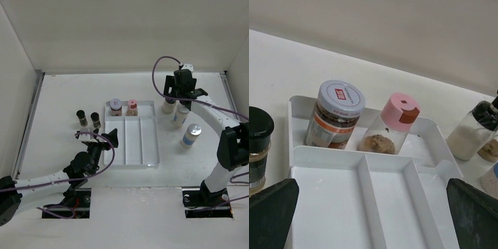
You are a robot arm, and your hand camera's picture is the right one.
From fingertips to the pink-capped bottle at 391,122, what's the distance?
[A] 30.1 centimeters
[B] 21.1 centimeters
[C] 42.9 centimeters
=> B
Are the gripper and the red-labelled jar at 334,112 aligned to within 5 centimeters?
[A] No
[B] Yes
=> A
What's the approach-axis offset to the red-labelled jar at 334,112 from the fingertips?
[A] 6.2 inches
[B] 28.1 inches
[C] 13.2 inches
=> A
